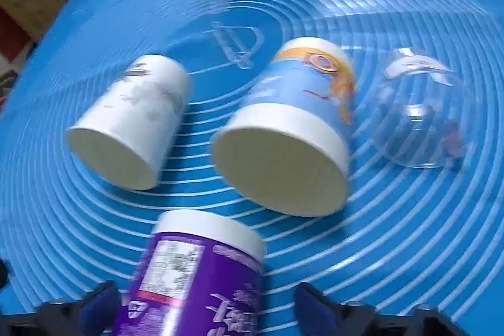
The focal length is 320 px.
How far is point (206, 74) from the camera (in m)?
0.25
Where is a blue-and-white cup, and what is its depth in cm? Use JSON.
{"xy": [290, 131], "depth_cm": 12.3}
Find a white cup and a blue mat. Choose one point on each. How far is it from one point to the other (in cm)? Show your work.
White cup: pixel (132, 122), depth: about 18.0 cm
Blue mat: pixel (423, 255), depth: about 14.3 cm
Gap across the image: about 17.7 cm
Depth gap = 18.0 - 14.3 = 3.7 cm
Total distance = sqrt(gap across the image^2 + depth gap^2) = sqrt(17.7^2 + 3.7^2) = 18.1 cm
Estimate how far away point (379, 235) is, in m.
0.16
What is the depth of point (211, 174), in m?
0.21
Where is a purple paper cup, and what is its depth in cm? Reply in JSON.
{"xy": [192, 298], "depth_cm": 11.6}
